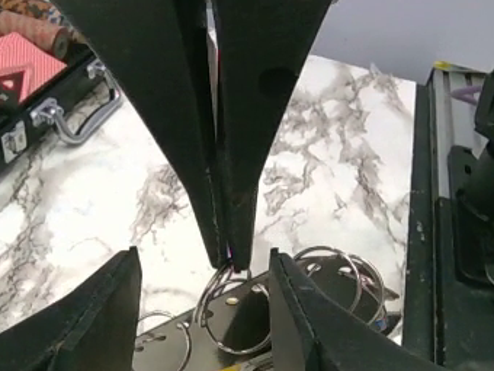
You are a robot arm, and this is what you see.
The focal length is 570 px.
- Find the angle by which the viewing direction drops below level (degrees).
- 37 degrees
